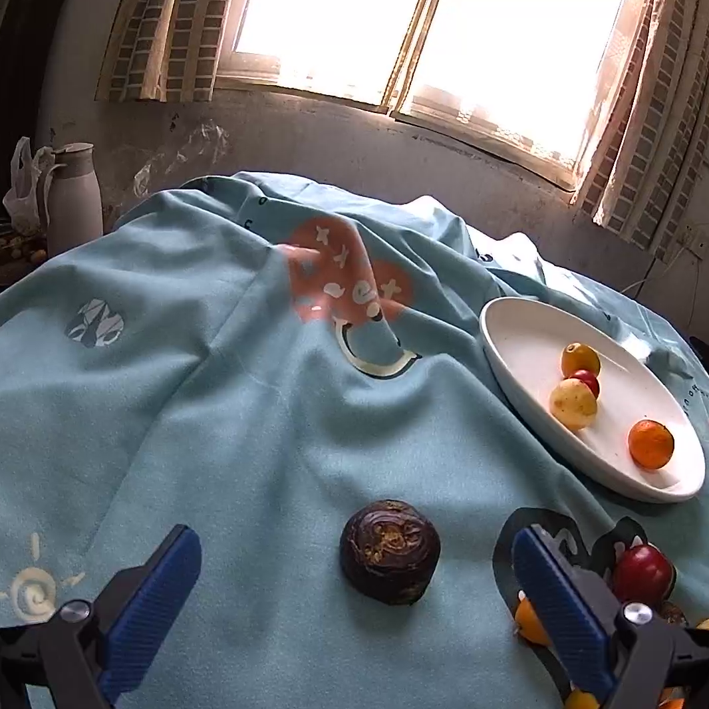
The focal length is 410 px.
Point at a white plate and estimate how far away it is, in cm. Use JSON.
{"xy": [515, 344], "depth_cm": 35.5}
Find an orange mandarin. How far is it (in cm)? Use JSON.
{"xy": [650, 444], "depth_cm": 26.6}
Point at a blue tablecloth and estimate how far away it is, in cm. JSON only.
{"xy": [156, 404], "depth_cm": 19.3}
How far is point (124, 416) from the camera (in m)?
0.181
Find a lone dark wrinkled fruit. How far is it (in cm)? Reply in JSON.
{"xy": [390, 561], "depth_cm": 16.0}
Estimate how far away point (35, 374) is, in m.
0.172
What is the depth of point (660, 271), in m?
0.976
